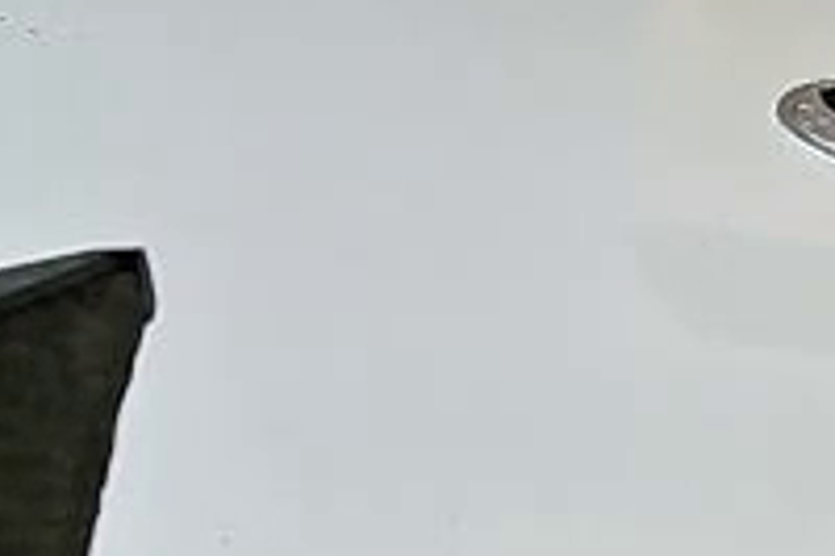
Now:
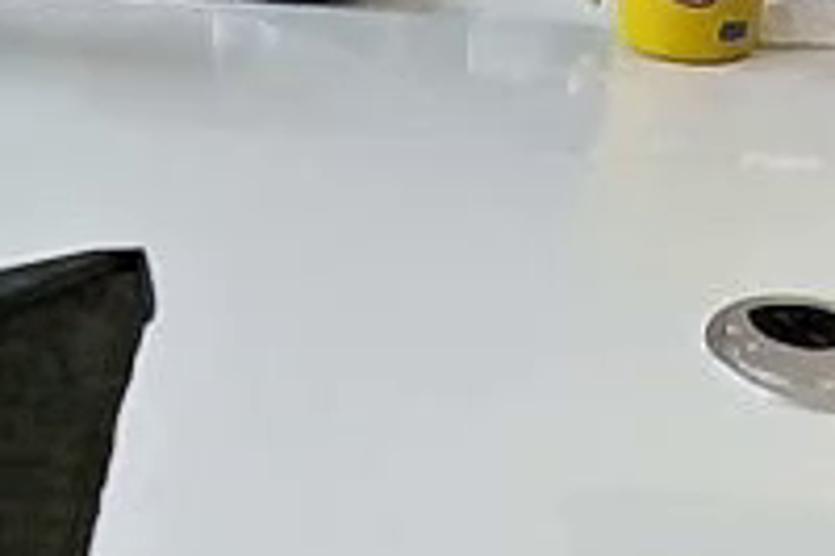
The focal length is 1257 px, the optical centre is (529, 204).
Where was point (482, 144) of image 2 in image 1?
out of view
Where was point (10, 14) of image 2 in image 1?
out of view
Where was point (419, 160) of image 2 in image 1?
out of view
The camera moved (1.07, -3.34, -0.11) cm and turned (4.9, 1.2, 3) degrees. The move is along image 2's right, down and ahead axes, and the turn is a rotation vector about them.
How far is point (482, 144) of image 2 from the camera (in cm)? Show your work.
Match in image 1: out of view, so can't triangulate
Depth ≈ 47.4 cm
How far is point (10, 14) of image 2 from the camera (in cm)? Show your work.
Match in image 1: out of view, so can't triangulate
Depth ≈ 58.5 cm
